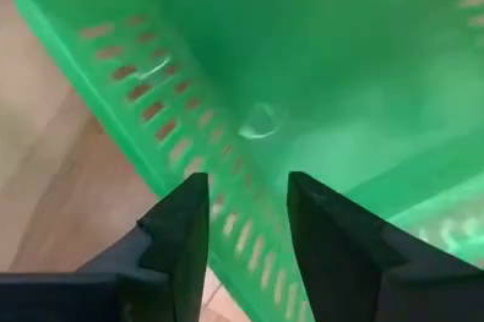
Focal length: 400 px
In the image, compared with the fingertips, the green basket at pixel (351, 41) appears higher.
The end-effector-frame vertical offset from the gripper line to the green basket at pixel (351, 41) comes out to 34 millimetres up.
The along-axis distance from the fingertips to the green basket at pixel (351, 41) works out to 55 millimetres.
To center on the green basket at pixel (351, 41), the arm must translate right.
